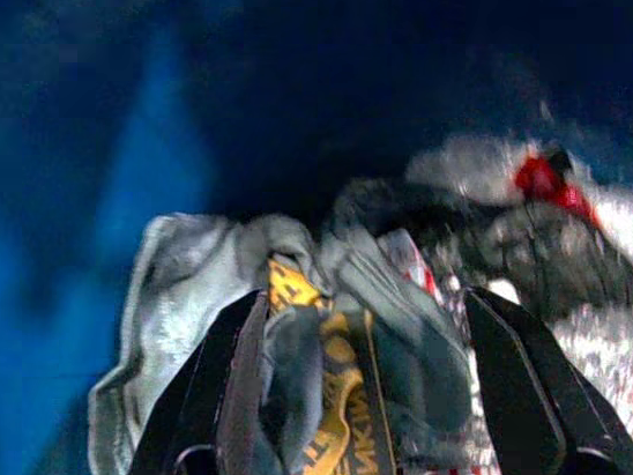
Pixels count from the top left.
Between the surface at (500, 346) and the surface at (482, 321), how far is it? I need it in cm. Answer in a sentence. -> The distance separating the surface at (482, 321) and the surface at (500, 346) is roughly 1.1 cm.
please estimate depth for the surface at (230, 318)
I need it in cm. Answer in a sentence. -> In this image, the depth of the surface at (230, 318) is roughly 9.2 cm.
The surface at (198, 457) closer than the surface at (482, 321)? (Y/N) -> Y
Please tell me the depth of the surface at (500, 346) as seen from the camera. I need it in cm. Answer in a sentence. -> The surface at (500, 346) is at a depth of 9.1 cm.
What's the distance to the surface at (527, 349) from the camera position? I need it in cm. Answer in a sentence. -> From the look of it, the surface at (527, 349) is 8.3 cm from the camera.
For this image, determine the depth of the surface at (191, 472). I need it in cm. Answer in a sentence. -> In camera coordinates, the surface at (191, 472) has a depth of 8.3 cm.
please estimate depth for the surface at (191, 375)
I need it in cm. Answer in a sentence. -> The surface at (191, 375) has a depth from the camera of 7.7 cm.
